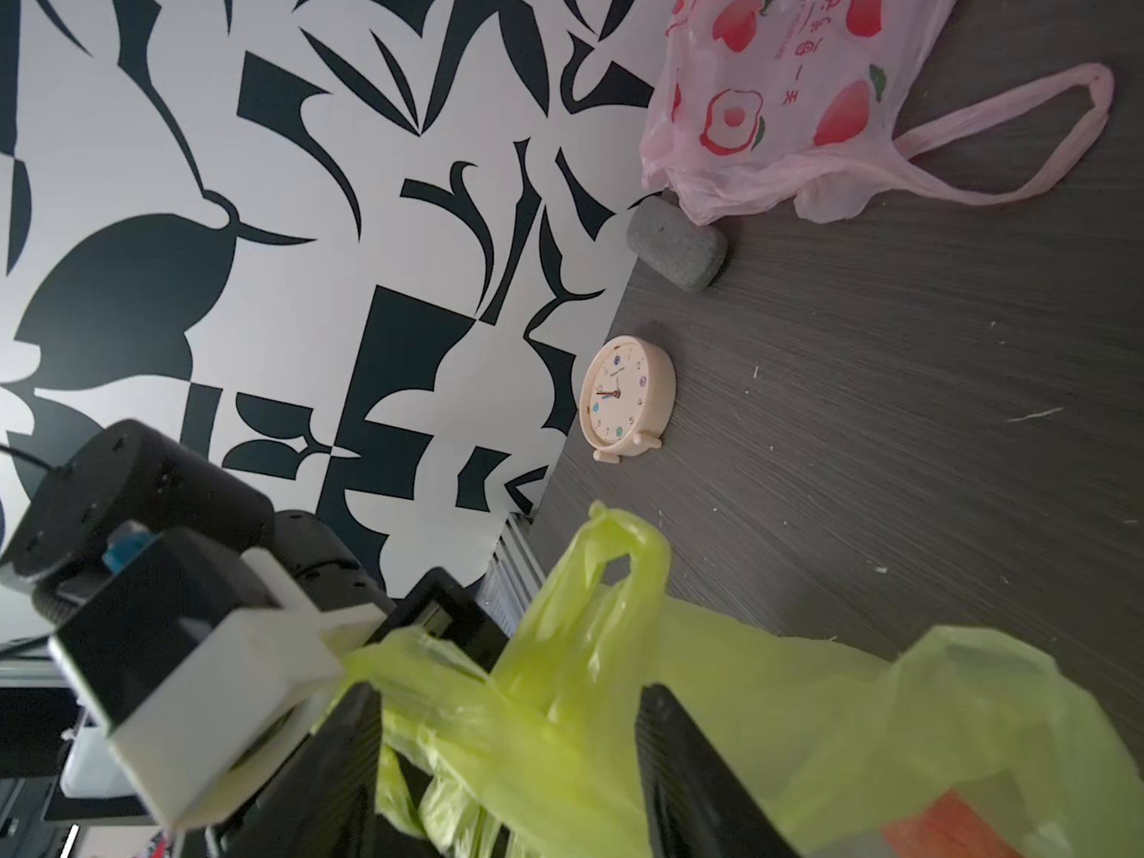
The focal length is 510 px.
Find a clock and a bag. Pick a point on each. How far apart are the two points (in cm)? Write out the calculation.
Clock: at (626, 401), depth ≈ 54.7 cm
Bag: at (797, 44), depth ≈ 43.6 cm
Difference across the image ≈ 31.1 cm
Depth difference = 54.7 - 43.6 = 11.1 cm
Straight-line distance = √(difference across the image² + depth difference²) = √(31.1² + 11.1²) = 33.0 cm
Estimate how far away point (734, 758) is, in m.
0.161
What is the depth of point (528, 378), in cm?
72.1
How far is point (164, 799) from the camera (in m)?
0.087
